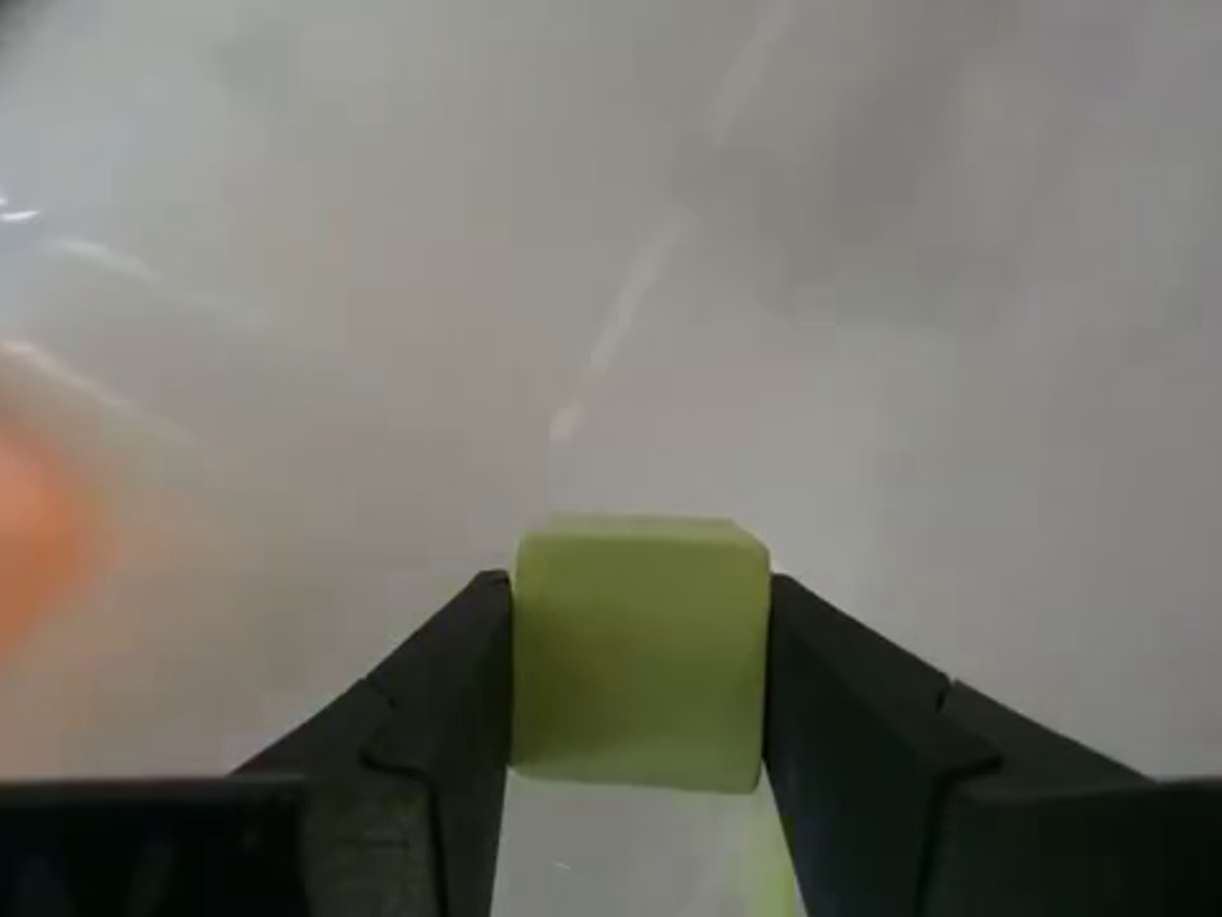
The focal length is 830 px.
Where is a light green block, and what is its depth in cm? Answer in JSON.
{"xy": [637, 648], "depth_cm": 10.4}
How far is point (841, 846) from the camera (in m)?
0.08
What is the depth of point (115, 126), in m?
0.30
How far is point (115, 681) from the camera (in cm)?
25.5
